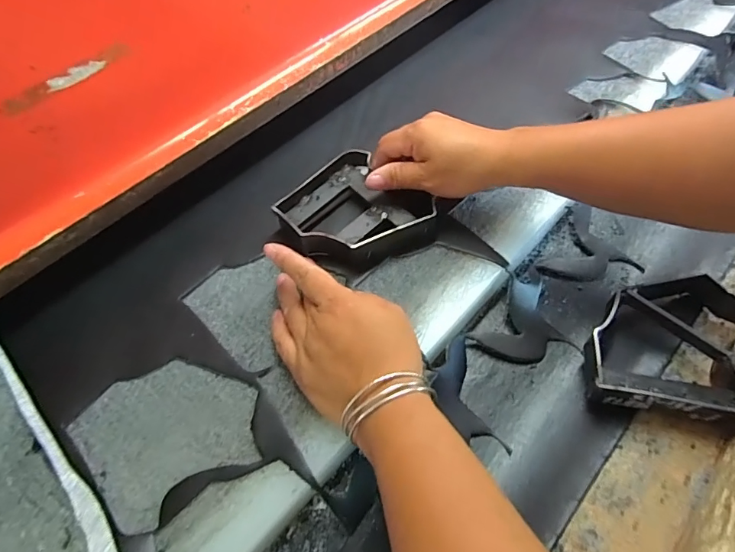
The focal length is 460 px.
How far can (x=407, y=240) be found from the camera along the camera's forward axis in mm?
416

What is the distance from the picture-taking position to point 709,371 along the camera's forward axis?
0.356 m

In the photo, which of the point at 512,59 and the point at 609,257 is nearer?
the point at 609,257

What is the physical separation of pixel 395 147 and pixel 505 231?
5.04 inches

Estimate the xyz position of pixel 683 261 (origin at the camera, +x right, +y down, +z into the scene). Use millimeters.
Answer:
(291, -15, 414)

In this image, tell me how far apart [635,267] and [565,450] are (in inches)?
7.33

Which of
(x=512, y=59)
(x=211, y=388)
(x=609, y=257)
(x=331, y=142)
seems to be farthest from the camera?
(x=512, y=59)

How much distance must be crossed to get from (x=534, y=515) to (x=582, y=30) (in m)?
0.565

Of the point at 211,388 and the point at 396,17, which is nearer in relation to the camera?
the point at 211,388

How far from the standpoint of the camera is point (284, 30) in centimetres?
42.4

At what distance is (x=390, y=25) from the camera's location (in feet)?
1.628

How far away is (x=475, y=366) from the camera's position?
0.393 meters

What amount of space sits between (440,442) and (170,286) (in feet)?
0.879

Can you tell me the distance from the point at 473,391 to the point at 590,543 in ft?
0.397

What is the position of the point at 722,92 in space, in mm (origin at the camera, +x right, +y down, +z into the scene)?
(425, -220, 515)

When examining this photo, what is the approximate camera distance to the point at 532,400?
0.373 meters

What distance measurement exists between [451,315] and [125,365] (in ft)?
0.860

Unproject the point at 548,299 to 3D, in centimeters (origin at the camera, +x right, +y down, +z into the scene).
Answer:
(16.6, 1.9, 41.7)

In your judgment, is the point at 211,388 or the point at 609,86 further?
the point at 609,86

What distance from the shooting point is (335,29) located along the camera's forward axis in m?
0.465

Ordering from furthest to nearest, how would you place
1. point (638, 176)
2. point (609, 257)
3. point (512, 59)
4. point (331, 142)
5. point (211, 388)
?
point (512, 59) > point (331, 142) > point (609, 257) > point (211, 388) > point (638, 176)

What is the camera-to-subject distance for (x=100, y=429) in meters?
0.354

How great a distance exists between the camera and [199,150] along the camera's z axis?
16.24 inches
